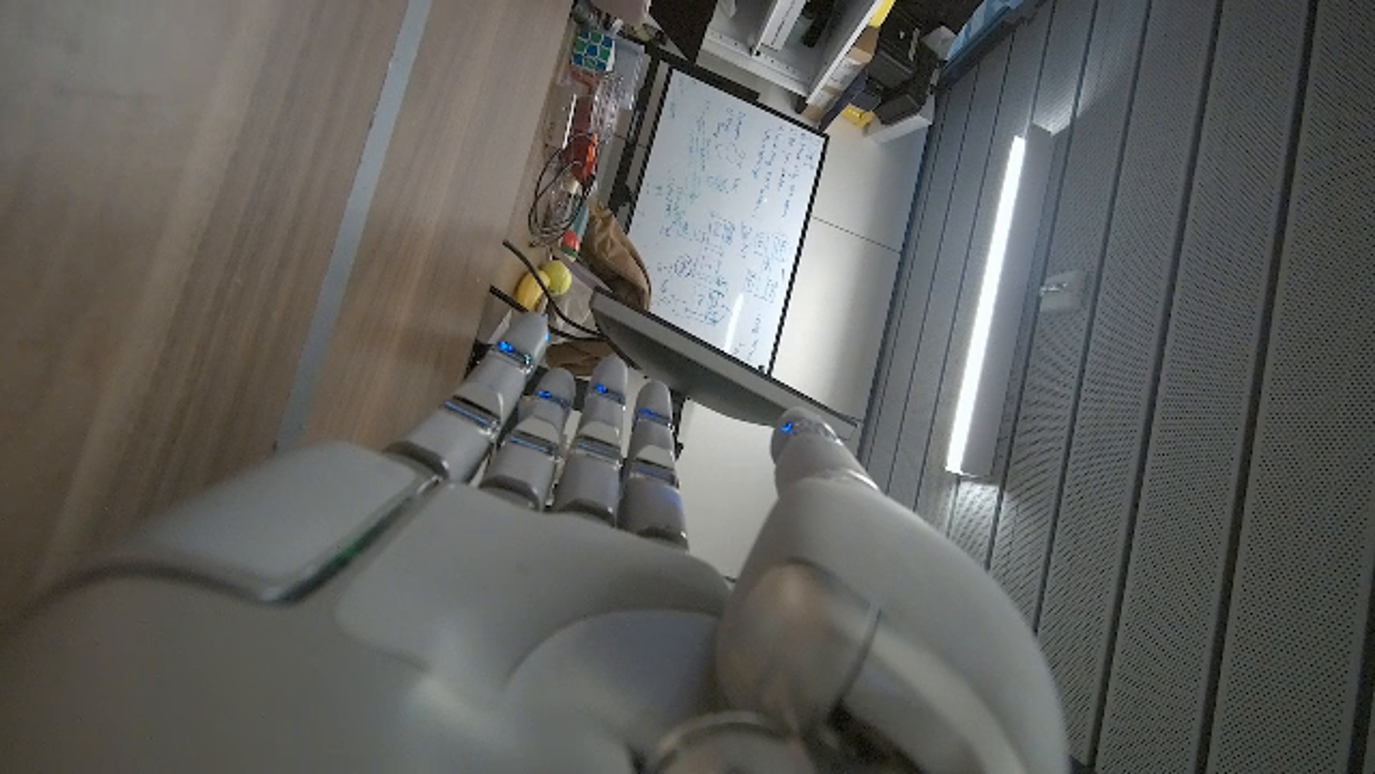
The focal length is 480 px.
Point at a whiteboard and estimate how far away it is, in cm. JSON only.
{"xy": [720, 216], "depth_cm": 204.8}
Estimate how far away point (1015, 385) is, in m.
1.687
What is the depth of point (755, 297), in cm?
207.9
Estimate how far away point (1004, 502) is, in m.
1.605
